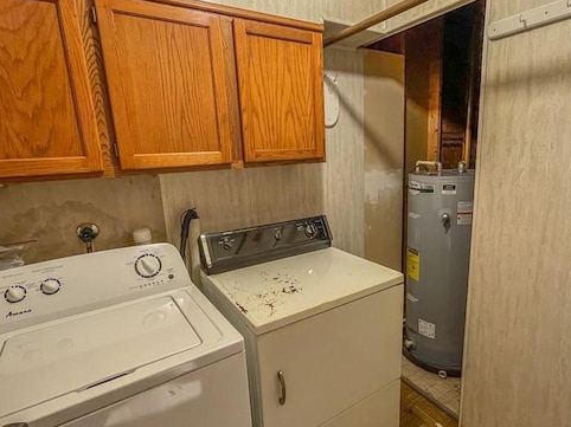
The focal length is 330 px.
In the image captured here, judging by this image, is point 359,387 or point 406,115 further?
point 406,115

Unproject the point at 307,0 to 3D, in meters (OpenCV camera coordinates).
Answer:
(0.12, -1.06, 1.66)

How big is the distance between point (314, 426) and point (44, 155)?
135 cm

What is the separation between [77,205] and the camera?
143cm

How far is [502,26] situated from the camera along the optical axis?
1199mm

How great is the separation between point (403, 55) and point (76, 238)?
2223mm

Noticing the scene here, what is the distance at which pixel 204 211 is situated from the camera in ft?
5.46

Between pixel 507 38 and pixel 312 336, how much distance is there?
135cm

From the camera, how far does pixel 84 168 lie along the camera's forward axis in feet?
3.80

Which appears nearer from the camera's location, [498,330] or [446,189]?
[498,330]

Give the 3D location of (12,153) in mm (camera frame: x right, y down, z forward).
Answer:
(-806, -179, 1070)

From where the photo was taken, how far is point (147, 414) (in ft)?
2.96

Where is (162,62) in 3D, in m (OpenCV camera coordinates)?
(-0.42, -0.53, 1.22)

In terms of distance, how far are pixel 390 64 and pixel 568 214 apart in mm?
1523

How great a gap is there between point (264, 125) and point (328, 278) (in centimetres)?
71

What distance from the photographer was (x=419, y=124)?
2538 millimetres

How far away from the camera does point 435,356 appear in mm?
2073

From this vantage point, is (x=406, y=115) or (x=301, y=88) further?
(x=406, y=115)

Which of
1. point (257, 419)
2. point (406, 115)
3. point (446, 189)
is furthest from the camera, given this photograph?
point (406, 115)

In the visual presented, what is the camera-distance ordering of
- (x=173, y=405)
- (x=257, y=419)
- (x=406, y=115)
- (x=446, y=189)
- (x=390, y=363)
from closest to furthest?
1. (x=173, y=405)
2. (x=257, y=419)
3. (x=390, y=363)
4. (x=446, y=189)
5. (x=406, y=115)

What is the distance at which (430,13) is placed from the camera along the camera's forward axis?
59.3 inches

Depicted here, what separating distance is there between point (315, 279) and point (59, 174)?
99cm

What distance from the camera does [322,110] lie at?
157 centimetres
